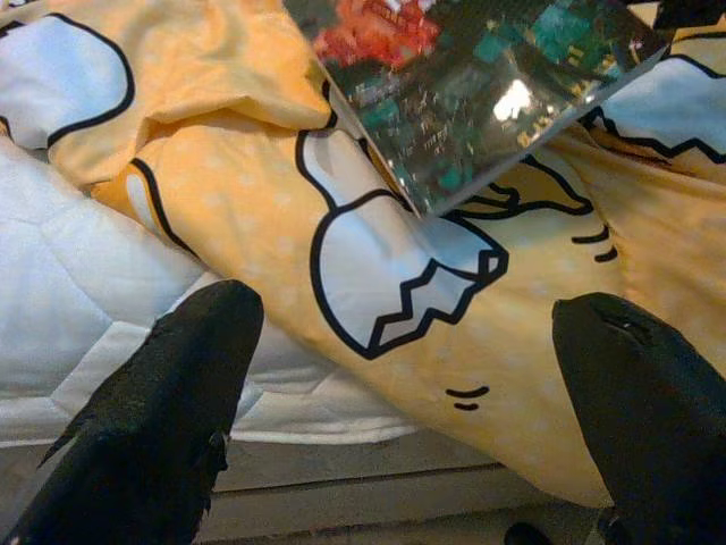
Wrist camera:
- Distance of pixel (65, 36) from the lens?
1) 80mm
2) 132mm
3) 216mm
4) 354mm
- 4) 354mm
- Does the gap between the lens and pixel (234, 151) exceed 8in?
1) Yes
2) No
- 1) Yes
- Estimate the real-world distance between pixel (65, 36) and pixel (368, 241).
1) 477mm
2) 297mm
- 2) 297mm
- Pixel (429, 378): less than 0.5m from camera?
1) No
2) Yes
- 2) Yes
